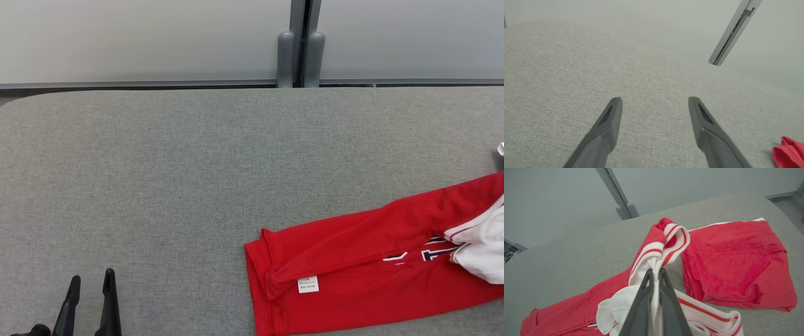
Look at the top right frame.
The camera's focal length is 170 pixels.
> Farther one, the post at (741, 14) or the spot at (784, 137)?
the post at (741, 14)
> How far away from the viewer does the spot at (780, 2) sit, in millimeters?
624 mm
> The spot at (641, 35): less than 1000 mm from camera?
yes
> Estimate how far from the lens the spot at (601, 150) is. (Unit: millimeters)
74 mm
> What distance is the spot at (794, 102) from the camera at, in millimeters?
377 mm
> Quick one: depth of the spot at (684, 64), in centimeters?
37.1 cm
